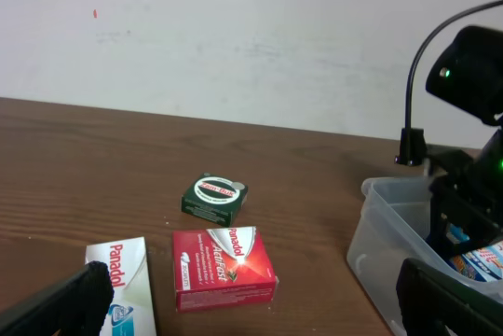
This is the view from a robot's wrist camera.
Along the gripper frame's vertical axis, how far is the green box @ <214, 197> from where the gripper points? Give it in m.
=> Move the gripper 0.116 metres down.
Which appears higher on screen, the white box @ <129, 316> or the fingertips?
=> In the frame, the fingertips appear higher than the white box @ <129, 316>.
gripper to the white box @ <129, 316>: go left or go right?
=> It's left for the white box @ <129, 316>.
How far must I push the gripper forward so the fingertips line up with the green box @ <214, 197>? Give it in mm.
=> Roughly 238 millimetres.
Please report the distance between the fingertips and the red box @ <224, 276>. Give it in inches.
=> About 7.0 inches straight-line.
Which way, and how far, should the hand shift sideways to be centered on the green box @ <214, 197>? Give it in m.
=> Maybe 0.039 metres to the left.
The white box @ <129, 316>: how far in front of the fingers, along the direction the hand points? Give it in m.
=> Looks like 0.080 metres.
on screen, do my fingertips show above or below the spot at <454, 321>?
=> The fingertips appear above the spot at <454, 321> in the photo.
